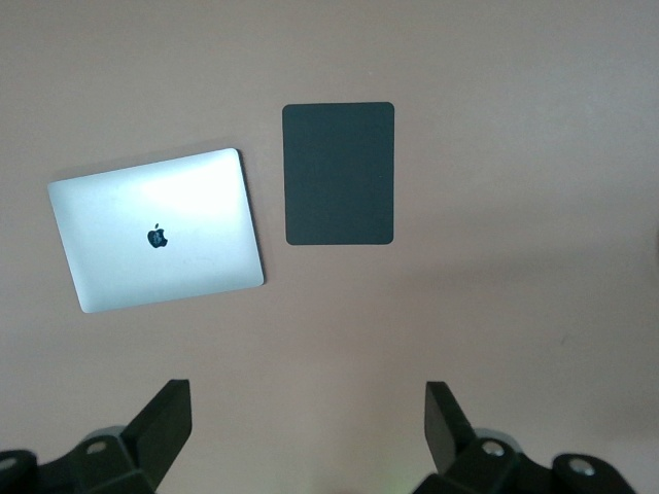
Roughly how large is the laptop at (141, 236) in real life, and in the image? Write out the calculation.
True size ≈ 30.5 cm
Edge pixels: (65, 251), (250, 215)
Size in pixels = √((250 - 65)² + (251 - 215)²) = 188 px
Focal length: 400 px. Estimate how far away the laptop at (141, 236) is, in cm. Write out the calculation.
Distance from the camera = focal length × true size / size in pixels = 400 × 30.5 / 188 = 64.9 cm
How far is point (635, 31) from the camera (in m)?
0.554
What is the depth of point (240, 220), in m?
0.604
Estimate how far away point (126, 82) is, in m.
0.587
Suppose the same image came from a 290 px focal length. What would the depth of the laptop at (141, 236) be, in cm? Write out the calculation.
Distance from the camera = focal length × true size / size in pixels = 290 × 30.5 / 188 = 47.0 cm
